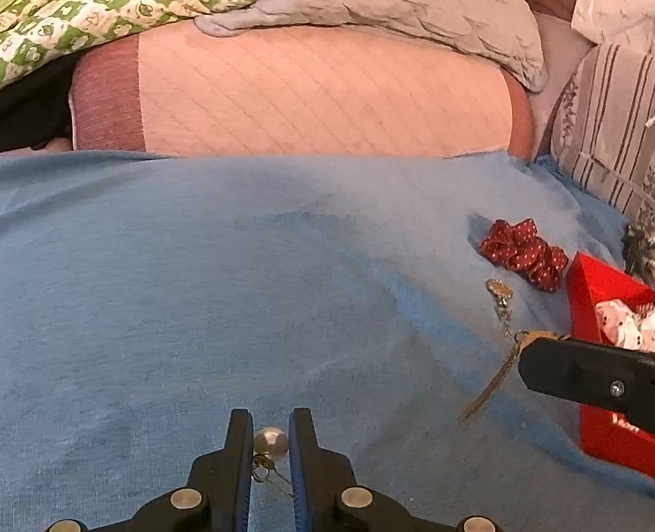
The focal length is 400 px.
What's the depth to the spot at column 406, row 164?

54.9 cm

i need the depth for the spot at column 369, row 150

58.4 cm

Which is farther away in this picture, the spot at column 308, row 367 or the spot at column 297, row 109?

The spot at column 297, row 109

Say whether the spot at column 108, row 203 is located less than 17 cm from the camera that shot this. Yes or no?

No

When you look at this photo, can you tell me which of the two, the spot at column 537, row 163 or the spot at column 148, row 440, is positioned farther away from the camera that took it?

The spot at column 537, row 163

